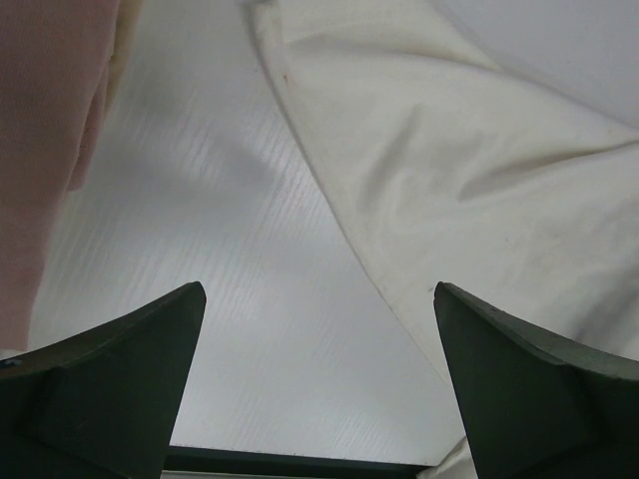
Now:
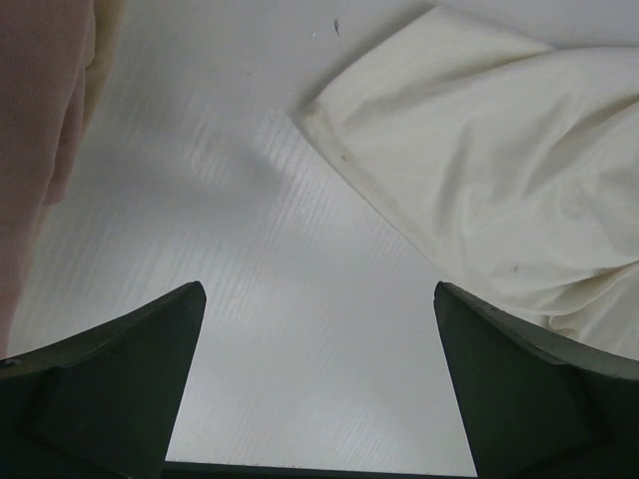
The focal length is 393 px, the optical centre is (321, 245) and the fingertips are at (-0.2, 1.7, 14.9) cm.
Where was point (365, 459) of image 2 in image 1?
[364, 448]
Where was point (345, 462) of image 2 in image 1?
[345, 451]
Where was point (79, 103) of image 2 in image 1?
[102, 94]
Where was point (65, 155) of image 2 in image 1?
[88, 142]
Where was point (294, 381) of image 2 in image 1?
[294, 372]
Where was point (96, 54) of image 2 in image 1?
[115, 51]
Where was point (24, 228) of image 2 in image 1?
[49, 210]
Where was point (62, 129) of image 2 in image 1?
[87, 118]
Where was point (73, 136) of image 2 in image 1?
[95, 125]
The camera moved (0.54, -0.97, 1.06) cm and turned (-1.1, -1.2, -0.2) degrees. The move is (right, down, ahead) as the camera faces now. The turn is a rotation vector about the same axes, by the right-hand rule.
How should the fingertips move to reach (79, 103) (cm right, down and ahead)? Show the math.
In image 1: (102, 94)
Lens distortion: small
Corrected for the turn = (102, 94) rotated by (1.1, 1.2, 0.2) degrees = (112, 86)
Disparity in x = 112 - 79 = 33 px
Pixels from centre = 112 - 321 = -209 px
Depth = (focal length * move right - pixels from centre * move ahead) / disparity = (393 * 0.54 - (-209) * 1.06) / 33 = (212.22 - (-221.54)) / 33 = 433.76 / 33 = 13.1 cm
Right of the camera: about -8.2 cm
Down from the camera: about -4.9 cm
Offset = (right, down, depth) - fingertips = (-8.2, -4.9, 13.1) - (-0.2, 1.7, 14.9) = (-8.0, -6.6, -1.8) cm
Is that point where the fingertips would close? no
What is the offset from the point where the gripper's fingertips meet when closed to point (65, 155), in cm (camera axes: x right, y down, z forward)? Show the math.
In image 1: (88, 142)
Lens distortion: small
Corrected for the turn = (88, 142) rotated by (1.1, 1.2, 0.2) degrees = (98, 134)
Disparity in x = 98 - 65 = 33 px
Pixels from centre = 98 - 321 = -223 px
Depth = (focal length * move right - pixels from centre * move ahead) / disparity = (393 * 0.54 - (-223) * 1.06) / 33 = (212.22 - (-236.38)) / 33 = 448.6 / 33 = 13.6 cm
Right of the camera: about -9.0 cm
Down from the camera: about -3.2 cm
Offset = (right, down, depth) - fingertips = (-9.0, -3.2, 13.6) - (-0.2, 1.7, 14.9) = (-8.8, -4.9, -1.3) cm
Is that point where the fingertips would close? no
